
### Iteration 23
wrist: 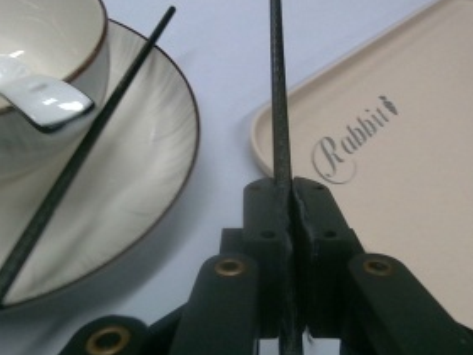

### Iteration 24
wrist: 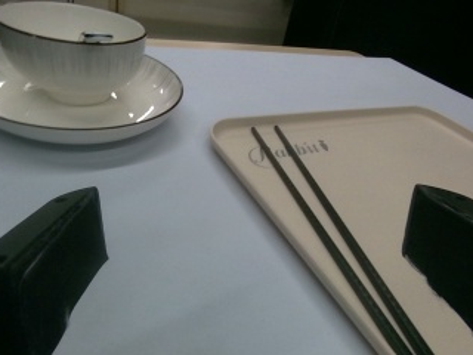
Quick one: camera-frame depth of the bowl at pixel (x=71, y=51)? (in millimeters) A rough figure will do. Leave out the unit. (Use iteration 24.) 222
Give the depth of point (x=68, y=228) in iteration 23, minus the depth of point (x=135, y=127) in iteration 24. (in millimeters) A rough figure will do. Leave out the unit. -67
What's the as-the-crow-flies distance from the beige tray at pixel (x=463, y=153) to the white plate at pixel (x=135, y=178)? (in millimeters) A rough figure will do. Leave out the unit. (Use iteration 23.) 224
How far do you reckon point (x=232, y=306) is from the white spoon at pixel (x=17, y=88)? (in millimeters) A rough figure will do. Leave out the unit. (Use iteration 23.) 101
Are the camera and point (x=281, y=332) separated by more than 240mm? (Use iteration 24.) No.
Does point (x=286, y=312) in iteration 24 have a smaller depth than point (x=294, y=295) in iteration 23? No.
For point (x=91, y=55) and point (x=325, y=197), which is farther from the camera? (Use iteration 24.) point (x=325, y=197)
